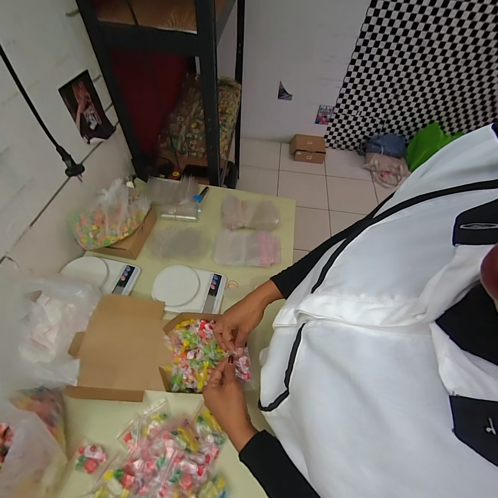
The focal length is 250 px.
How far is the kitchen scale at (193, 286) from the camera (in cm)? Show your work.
Edge pixels: (151, 289), (224, 289)
Physical size ≈ 19.3 cm
Size in pixels = 224 - 151 = 73 px
Distance from the camera = focal length * physical size / size in pixels = 250 * 19.3 / 73 = 66.1 cm
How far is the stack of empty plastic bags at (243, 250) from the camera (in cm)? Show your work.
Edge pixels: (214, 248), (281, 251)
Physical size ≈ 20.3 cm
Size in pixels = sqrt((281 - 214)^2 + (251 - 248)^2) = 67 px
Distance from the camera = focal length * physical size / size in pixels = 250 * 20.3 / 67 = 75.7 cm
